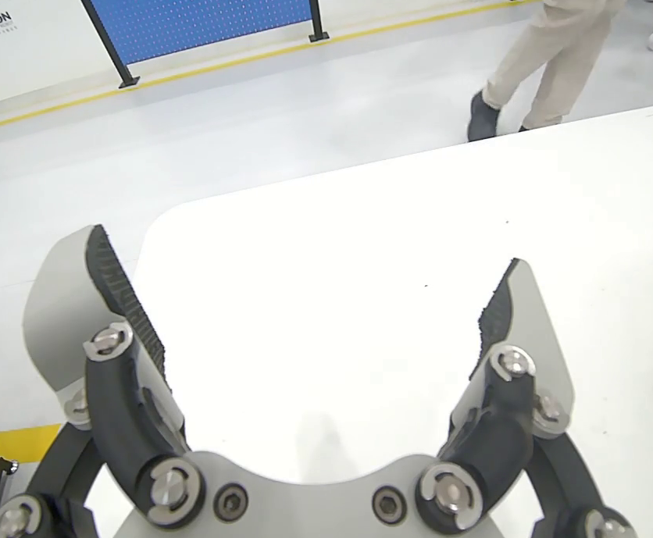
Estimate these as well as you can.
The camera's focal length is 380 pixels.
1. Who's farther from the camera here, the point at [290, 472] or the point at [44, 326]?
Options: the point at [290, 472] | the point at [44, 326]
the point at [290, 472]
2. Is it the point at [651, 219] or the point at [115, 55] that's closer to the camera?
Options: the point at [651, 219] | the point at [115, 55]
the point at [651, 219]
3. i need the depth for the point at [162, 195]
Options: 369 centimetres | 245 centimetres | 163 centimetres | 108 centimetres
163 centimetres
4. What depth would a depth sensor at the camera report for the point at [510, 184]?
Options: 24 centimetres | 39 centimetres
39 centimetres
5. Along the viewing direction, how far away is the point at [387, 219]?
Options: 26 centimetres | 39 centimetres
39 centimetres
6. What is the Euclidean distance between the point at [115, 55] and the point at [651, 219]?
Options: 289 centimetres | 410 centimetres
289 centimetres
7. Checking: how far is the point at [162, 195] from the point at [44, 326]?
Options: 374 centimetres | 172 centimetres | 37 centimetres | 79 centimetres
172 centimetres
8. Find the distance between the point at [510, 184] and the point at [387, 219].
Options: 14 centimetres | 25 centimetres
14 centimetres
